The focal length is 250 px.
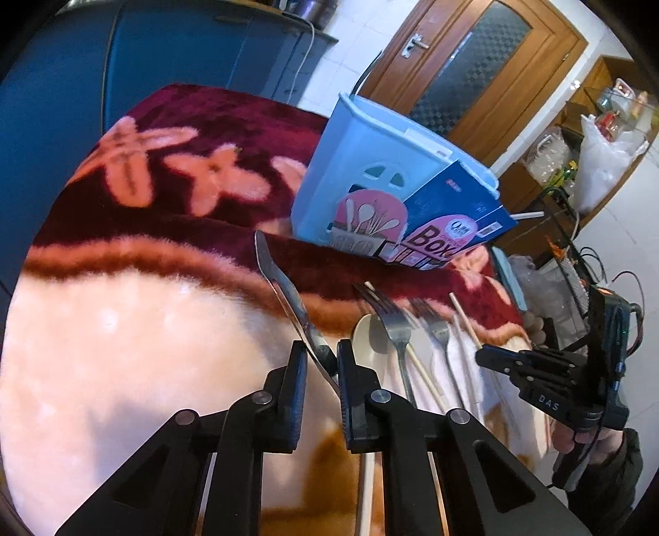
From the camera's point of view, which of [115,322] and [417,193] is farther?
[417,193]

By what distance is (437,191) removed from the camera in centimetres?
14.5

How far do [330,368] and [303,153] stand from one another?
0.25 metres

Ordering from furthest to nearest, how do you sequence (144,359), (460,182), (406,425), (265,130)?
(265,130) > (460,182) > (144,359) > (406,425)

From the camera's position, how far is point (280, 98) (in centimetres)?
102.0

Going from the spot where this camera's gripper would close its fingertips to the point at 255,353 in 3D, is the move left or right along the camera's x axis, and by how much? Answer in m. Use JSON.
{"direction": "left", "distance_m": 0.037}

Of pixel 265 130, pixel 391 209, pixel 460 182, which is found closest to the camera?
pixel 460 182

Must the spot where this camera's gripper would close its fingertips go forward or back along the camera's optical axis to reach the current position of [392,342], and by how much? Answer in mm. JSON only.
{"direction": "forward", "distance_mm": 22}

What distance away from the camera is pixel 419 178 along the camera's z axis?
0.493 feet

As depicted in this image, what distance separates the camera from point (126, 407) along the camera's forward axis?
8.4cm

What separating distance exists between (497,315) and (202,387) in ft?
1.09

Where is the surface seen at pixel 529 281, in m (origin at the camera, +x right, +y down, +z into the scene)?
(0.556, -0.002, 0.520)

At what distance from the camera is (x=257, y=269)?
0.16m

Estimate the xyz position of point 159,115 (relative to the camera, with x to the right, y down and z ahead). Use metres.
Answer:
(-0.197, -0.200, 0.207)

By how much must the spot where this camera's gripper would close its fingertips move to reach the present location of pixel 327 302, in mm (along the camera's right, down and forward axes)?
(2, -21, 38)

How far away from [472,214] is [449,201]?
0.03 metres

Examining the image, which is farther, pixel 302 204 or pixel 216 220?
pixel 302 204

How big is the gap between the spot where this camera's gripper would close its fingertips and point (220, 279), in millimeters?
73

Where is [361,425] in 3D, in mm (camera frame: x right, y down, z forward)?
(11, 42, 66)

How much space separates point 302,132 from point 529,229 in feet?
2.52

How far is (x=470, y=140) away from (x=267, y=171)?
4.650 feet

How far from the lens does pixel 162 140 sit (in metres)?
0.19

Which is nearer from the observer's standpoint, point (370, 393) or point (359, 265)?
point (370, 393)

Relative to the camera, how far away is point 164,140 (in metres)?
0.19

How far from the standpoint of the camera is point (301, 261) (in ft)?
0.59

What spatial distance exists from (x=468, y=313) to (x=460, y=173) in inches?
6.72

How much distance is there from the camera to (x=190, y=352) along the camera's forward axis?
4.56 inches
